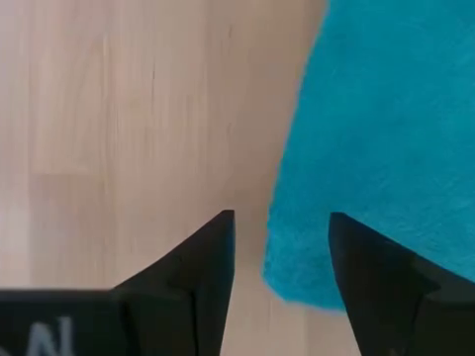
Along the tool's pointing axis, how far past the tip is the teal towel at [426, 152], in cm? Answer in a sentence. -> Ignoring sideways offset, the teal towel at [426, 152] is ahead of the fingertips along the gripper's pointing direction by 4.1 cm.
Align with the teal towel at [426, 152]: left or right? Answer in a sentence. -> Aligning the TCP with the teal towel at [426, 152] requires a shift to the right.
